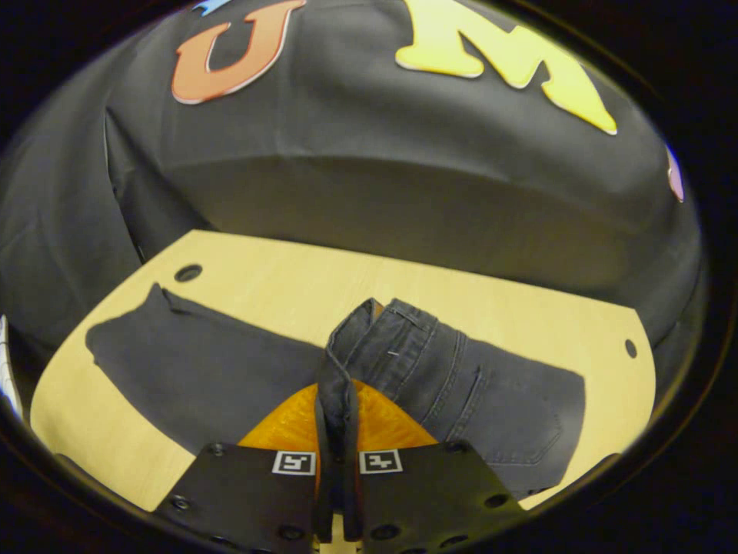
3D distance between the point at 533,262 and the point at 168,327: 558 millimeters
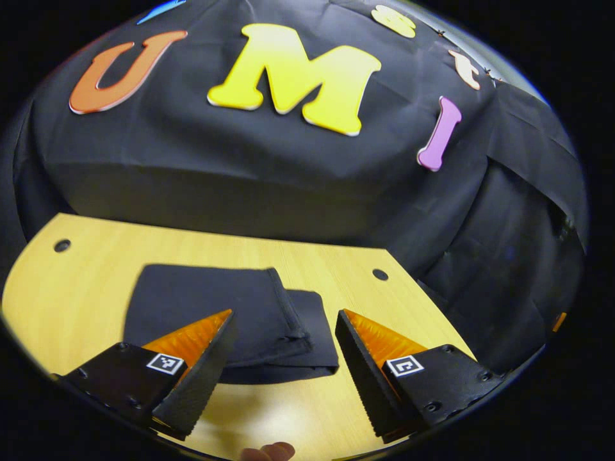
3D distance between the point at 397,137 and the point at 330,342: 548 millimeters
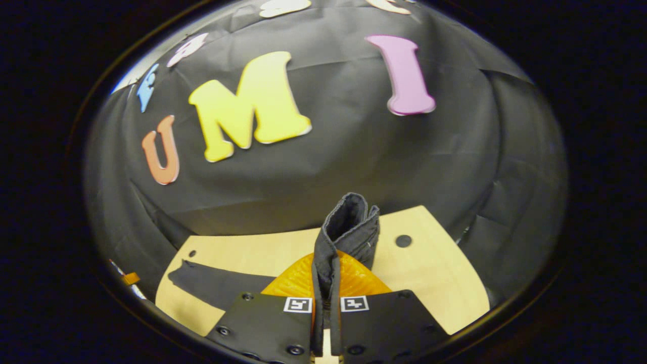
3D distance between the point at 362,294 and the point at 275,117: 428 millimeters
